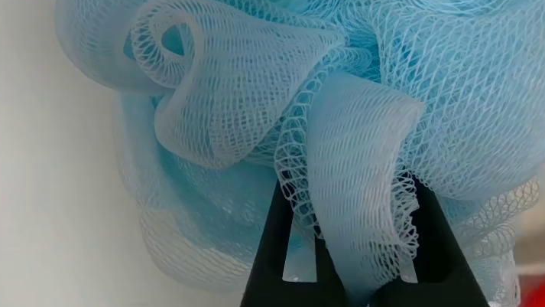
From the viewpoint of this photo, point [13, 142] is 31.8 centimetres away.
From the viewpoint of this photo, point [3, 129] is 31.8 centimetres away.
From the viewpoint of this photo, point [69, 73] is 31.3 centimetres away.
